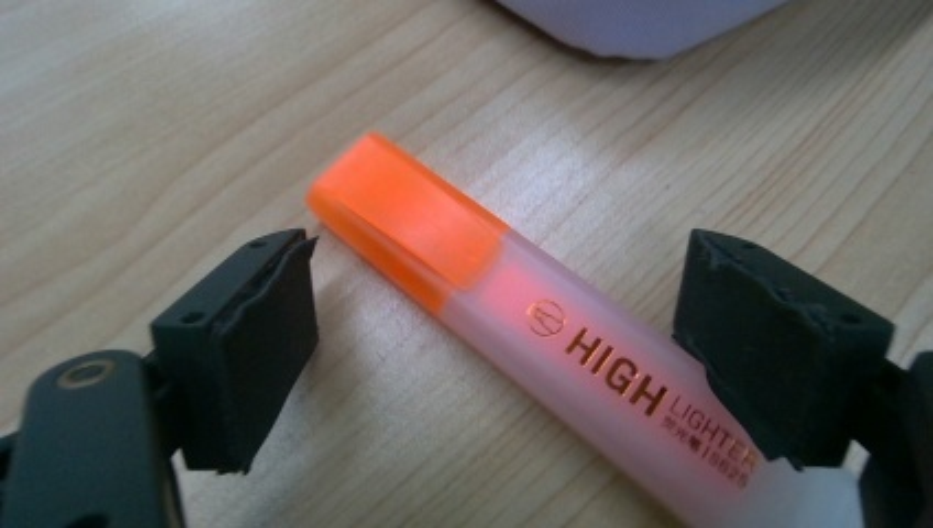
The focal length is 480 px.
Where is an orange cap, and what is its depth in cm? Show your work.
Position in the image: (419, 229)
Edge pixels: (371, 263), (439, 178)
Size in the image = sqrt((439 - 371)**2 + (263 - 178)**2) = 109 px
Actual size ~ 2.4 cm
Depth = focal length * actual size / size in the image = 480 * 2.4 / 109 = 10.6 cm
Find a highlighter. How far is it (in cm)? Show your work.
Position in the image: (601, 368)
Edge pixels: (545, 409), (620, 308)
Size in the image = sqrt((620 - 545)**2 + (409 - 308)**2) = 126 px
Actual size ~ 2.4 cm
Depth = focal length * actual size / size in the image = 480 * 2.4 / 126 = 9.1 cm
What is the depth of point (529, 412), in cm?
9.8
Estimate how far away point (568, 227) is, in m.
0.113
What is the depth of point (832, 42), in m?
0.134
